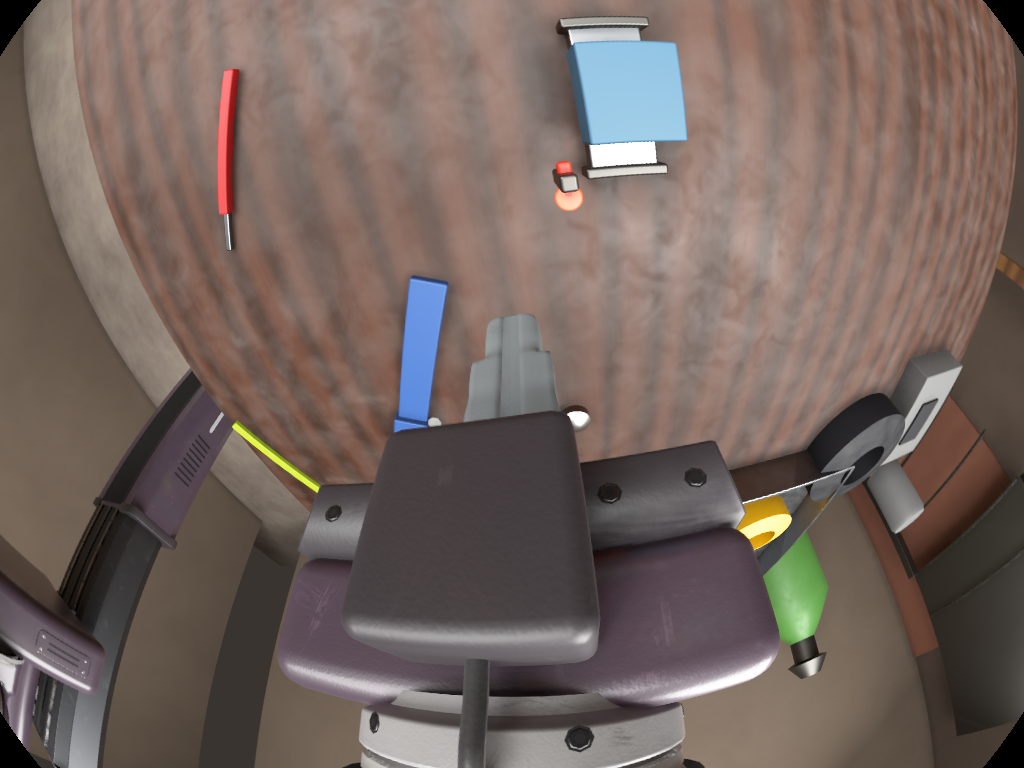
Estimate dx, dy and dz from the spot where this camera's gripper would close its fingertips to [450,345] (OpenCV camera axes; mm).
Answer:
(-59, -18, 175)

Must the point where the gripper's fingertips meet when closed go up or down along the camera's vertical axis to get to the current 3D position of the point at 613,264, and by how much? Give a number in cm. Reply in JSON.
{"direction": "up", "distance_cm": 8.0}

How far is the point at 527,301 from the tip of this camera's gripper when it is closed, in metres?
0.156

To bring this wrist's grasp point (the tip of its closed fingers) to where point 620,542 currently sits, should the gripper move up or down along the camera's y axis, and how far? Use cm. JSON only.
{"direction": "down", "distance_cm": 4.6}

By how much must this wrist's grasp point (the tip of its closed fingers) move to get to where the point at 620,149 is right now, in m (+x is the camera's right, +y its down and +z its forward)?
(0.072, -0.143, 0.051)

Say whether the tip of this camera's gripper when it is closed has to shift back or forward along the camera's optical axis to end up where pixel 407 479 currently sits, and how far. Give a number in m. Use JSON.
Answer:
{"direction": "back", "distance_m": 0.107}

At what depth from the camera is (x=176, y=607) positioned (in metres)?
1.192

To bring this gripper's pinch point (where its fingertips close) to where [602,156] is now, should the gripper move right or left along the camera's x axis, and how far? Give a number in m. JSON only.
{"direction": "right", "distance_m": 0.060}

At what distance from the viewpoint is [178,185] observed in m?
0.206

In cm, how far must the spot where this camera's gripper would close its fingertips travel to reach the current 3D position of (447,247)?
15.5

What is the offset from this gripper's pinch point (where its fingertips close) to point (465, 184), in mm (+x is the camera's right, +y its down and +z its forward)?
(-36, -129, 83)

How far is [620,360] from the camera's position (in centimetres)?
34.3

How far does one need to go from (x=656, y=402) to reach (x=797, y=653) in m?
1.315

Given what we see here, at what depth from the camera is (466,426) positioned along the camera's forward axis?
0.057m

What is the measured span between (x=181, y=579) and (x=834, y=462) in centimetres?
280.7

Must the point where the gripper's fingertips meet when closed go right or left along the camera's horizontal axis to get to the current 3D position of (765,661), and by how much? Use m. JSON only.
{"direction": "right", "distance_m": 0.037}

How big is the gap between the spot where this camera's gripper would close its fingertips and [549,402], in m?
0.059

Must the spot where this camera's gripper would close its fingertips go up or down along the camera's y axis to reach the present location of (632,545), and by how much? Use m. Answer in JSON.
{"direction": "down", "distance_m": 0.047}

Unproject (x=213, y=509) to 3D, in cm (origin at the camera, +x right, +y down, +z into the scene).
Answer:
(-195.3, 82.1, 173.9)

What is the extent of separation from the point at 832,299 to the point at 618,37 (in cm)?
33.8
